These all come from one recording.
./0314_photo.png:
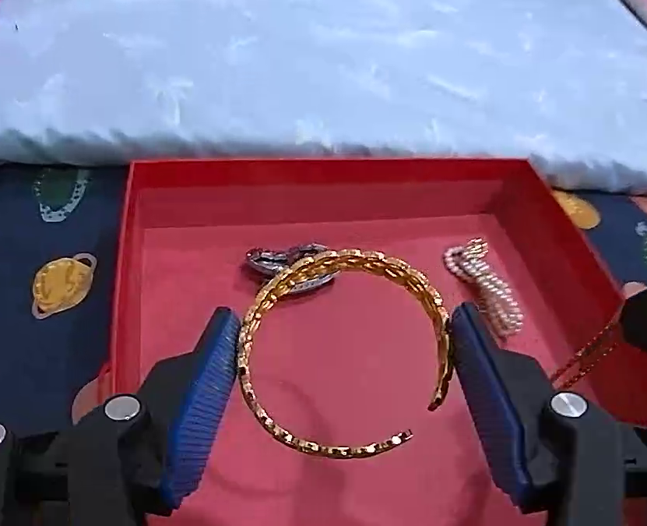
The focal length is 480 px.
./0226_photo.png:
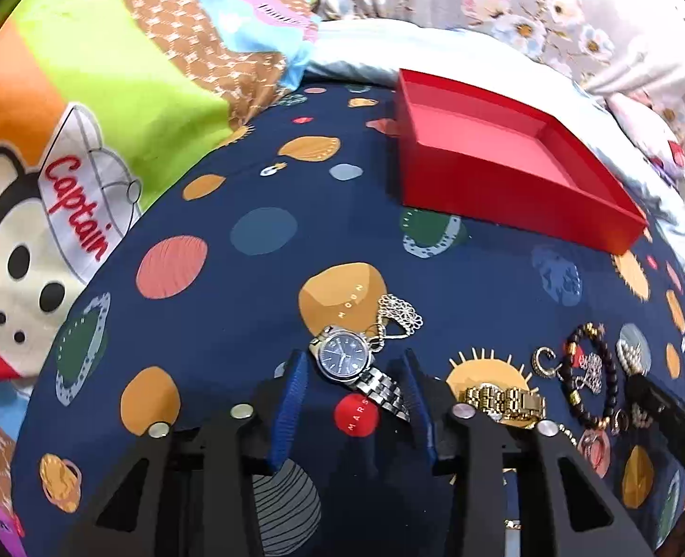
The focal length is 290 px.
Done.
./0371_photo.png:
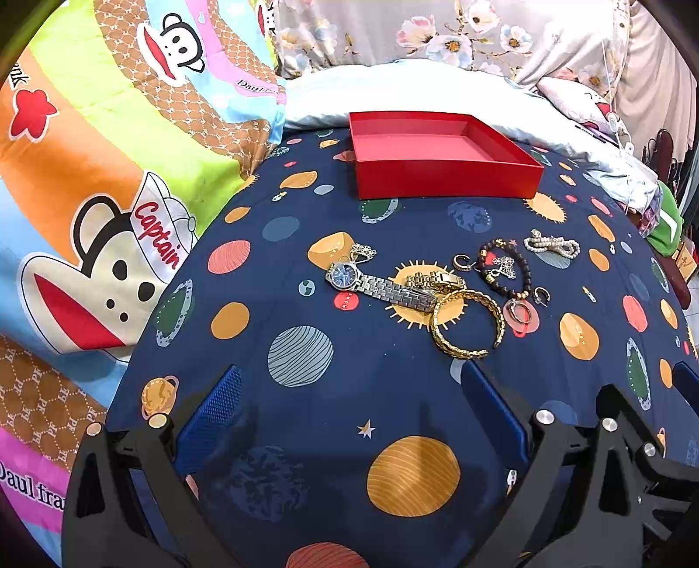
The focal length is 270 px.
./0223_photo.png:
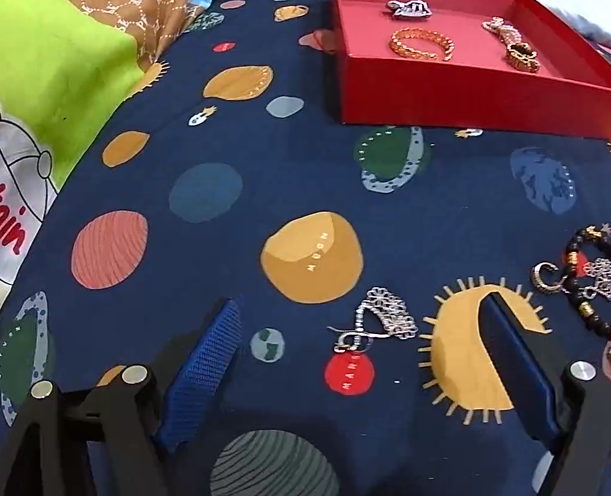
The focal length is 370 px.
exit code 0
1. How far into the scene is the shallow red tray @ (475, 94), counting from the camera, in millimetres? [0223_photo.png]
190
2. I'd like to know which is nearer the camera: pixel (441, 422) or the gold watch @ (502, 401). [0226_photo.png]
pixel (441, 422)
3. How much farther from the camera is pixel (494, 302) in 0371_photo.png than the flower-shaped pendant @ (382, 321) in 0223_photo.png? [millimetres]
36
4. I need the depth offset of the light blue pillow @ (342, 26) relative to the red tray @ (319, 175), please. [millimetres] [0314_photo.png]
132
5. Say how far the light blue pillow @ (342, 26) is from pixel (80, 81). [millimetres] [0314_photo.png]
233
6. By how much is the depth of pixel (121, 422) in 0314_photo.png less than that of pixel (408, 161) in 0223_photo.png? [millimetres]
124
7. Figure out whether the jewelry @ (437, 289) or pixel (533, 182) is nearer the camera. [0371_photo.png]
jewelry @ (437, 289)
